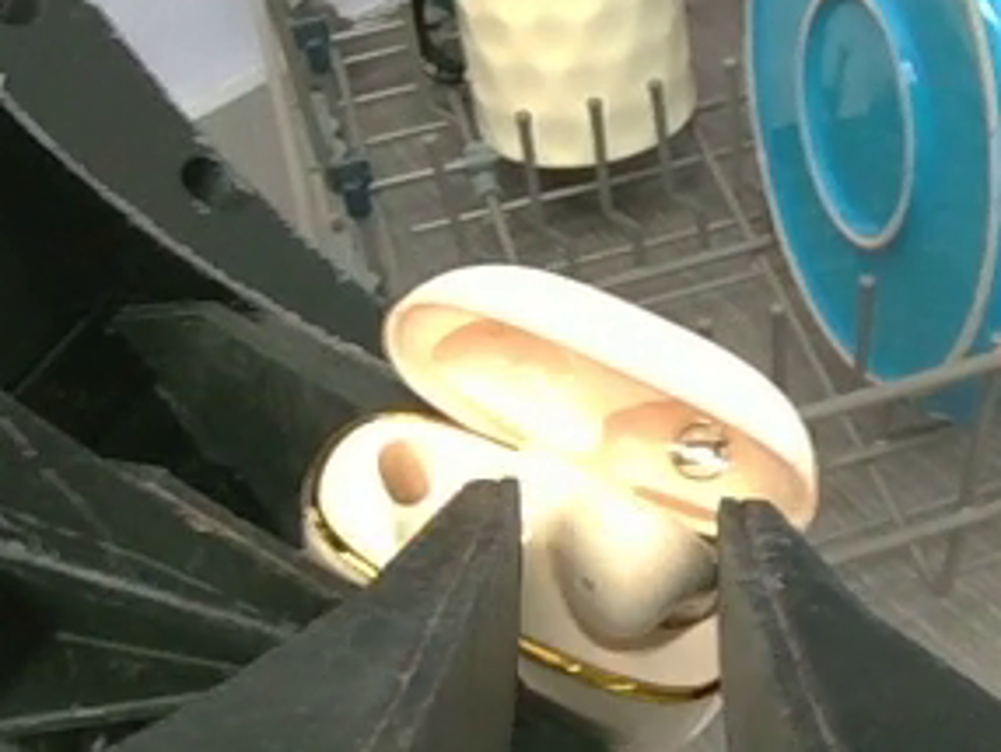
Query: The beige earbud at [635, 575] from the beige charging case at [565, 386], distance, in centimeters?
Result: 2.4 centimeters
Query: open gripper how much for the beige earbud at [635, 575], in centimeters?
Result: 1.6 centimeters
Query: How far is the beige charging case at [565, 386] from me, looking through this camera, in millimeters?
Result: 157 millimeters
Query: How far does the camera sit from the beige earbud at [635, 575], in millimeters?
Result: 146 millimeters
